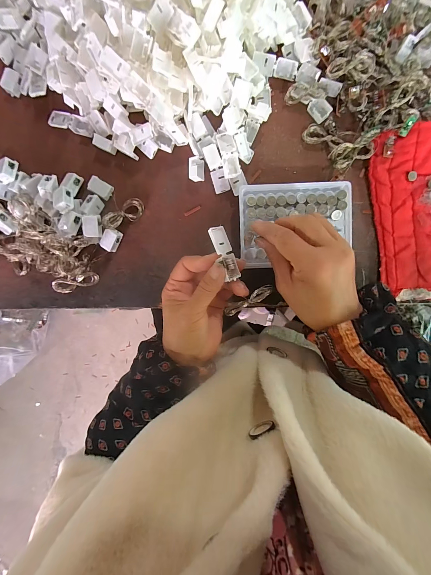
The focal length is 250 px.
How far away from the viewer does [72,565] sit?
0.150m

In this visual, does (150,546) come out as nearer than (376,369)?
Yes

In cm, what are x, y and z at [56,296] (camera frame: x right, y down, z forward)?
(-21.1, 1.2, 33.4)

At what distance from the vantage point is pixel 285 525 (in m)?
0.166

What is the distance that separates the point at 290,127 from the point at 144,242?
0.237 metres

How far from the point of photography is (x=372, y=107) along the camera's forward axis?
1.001ft

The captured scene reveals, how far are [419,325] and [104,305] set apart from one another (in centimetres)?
80.7

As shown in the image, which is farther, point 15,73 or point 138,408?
point 15,73

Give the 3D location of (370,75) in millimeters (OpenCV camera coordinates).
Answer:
(180, -246, 292)

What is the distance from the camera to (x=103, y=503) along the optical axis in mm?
174

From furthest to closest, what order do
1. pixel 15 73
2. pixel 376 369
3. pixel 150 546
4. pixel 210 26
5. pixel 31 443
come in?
pixel 31 443 > pixel 15 73 > pixel 210 26 > pixel 376 369 > pixel 150 546

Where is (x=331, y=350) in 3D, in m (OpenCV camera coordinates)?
(0.111, 0.061, 0.242)

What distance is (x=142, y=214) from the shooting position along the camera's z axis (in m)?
0.327

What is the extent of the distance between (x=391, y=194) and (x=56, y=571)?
17.77 inches

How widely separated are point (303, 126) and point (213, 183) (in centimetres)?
13.5

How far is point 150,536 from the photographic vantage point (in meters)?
0.162

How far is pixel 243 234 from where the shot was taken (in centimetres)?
29.9

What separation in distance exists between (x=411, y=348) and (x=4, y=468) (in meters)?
1.609

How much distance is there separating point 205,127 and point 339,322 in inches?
10.90

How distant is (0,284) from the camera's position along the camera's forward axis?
33.7cm

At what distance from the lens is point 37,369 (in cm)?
104.3

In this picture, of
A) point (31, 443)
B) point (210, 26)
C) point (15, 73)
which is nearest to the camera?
point (210, 26)

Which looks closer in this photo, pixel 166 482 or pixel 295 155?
pixel 166 482
